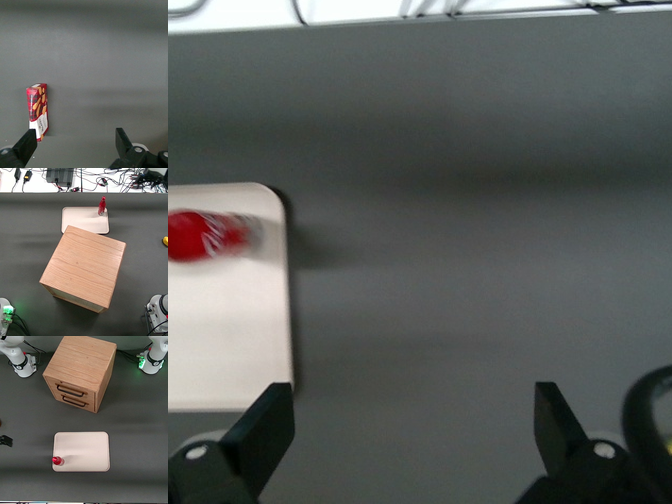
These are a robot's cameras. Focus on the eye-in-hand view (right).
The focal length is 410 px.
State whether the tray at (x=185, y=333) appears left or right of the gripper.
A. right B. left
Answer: B
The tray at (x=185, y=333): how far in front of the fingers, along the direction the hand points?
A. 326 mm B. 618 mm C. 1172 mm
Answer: A
